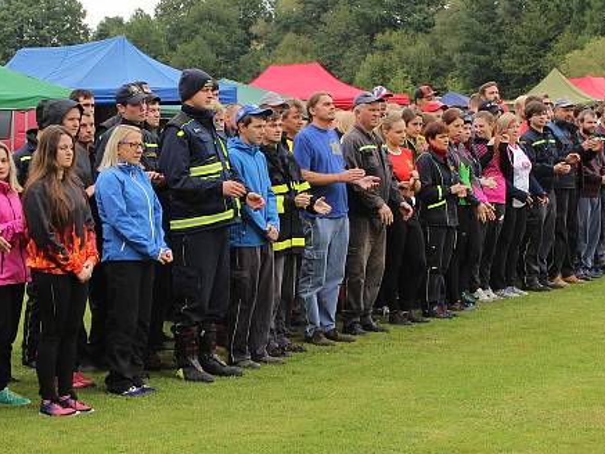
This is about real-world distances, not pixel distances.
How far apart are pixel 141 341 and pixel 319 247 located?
84.1 inches

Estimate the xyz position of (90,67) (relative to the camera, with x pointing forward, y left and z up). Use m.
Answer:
(24.11, 4.10, 3.09)

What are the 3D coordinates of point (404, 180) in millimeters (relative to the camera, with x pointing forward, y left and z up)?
(10880, -886, 401)

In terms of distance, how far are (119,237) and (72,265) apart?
2.00 feet

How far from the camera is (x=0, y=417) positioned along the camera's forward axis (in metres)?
7.36

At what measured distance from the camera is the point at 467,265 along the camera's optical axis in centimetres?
1222

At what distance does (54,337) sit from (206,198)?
5.12 feet

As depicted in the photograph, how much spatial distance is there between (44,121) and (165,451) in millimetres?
2875

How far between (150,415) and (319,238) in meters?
2.83

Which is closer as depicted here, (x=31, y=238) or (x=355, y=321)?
(x=31, y=238)

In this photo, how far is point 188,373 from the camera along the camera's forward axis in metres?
8.53

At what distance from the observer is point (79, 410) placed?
293 inches

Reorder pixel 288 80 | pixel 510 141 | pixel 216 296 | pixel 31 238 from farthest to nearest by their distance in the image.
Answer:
pixel 288 80, pixel 510 141, pixel 216 296, pixel 31 238

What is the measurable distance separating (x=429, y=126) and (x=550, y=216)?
259cm

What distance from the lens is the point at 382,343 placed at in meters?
10.0

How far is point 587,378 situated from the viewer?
27.4ft

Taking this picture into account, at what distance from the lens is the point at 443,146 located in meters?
11.4

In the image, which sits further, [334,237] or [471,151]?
[471,151]

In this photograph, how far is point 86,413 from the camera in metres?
7.43

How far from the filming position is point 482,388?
804cm

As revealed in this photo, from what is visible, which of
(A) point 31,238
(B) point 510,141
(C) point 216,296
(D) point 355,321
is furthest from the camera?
(B) point 510,141

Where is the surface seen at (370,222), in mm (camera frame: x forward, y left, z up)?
(10368, -559, 40)

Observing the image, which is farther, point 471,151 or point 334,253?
point 471,151
